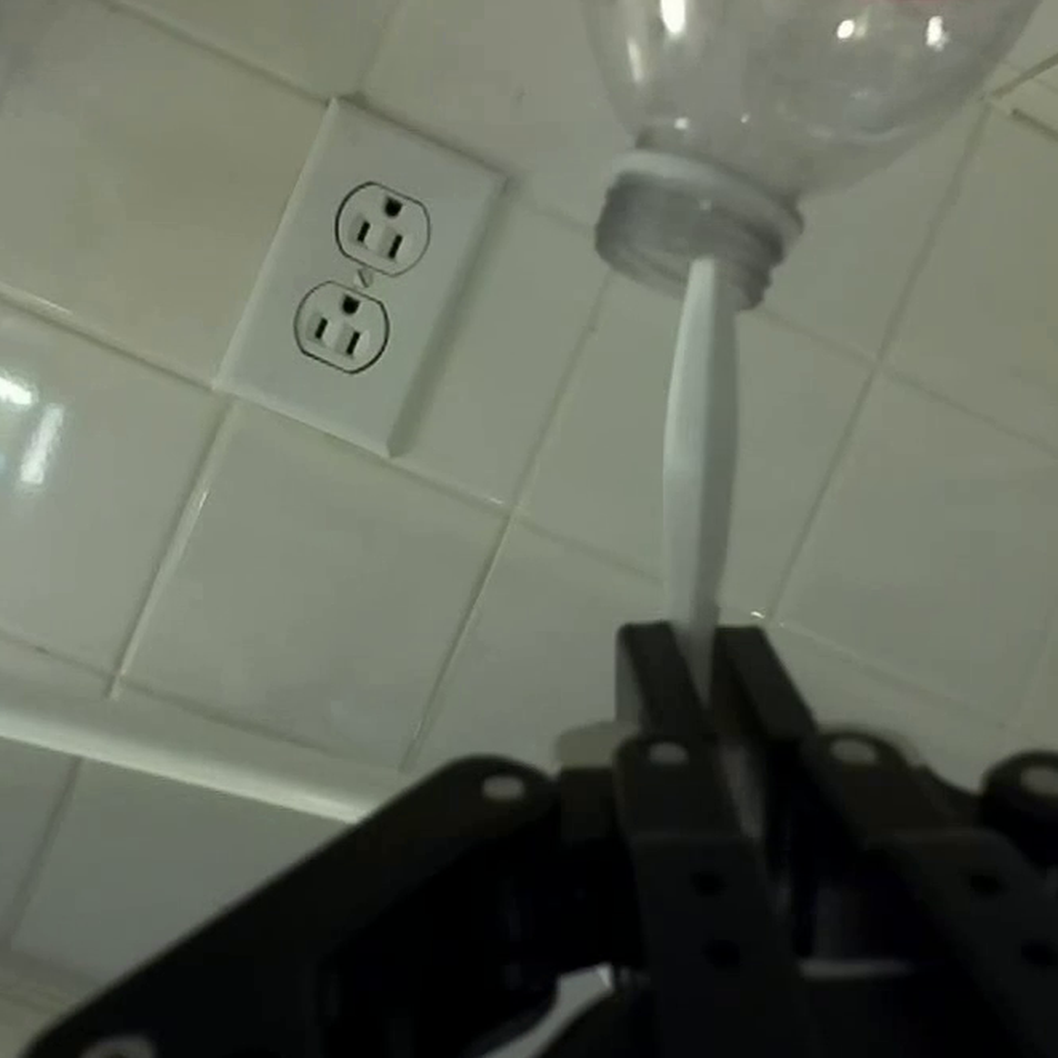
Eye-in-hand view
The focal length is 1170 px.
(1) how long the wall outlet in real life
(in inches) Answer in JSON.
Solution: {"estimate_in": 4.4}
(2) Before I do anything, I need to know how wide the wall outlet is. (in inches) Answer in JSON.
Solution: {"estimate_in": 2.7}
(3) Looking at this photo, what's the depth of the wall outlet, in inches? Answer in JSON.
Solution: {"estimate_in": 16.7}
(4) Roughly how far is the wall outlet at pixel (361,278) from the thin white stick at pixel (702,433) in the actual scene, in inches? Answer in JSON.
Solution: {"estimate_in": 11.0}
